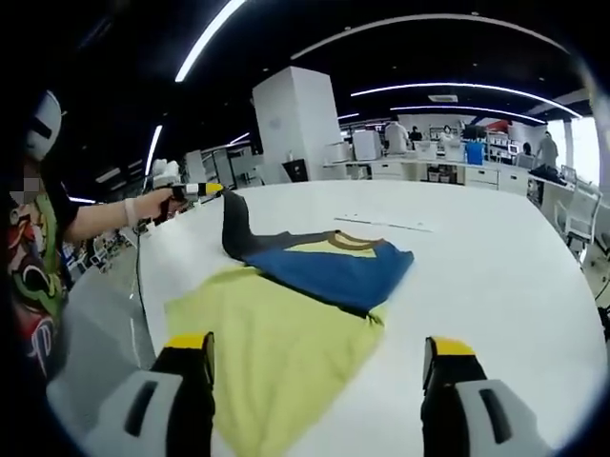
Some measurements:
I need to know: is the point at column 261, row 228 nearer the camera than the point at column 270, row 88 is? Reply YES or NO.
YES

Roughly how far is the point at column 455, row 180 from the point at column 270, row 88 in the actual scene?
about 428.4 cm

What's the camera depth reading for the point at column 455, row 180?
about 367.2 cm

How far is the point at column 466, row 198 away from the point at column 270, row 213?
about 81.6 cm

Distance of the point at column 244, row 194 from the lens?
about 149.7 cm

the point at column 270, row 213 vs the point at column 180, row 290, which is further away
the point at column 270, row 213

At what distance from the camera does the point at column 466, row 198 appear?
about 62.5 cm

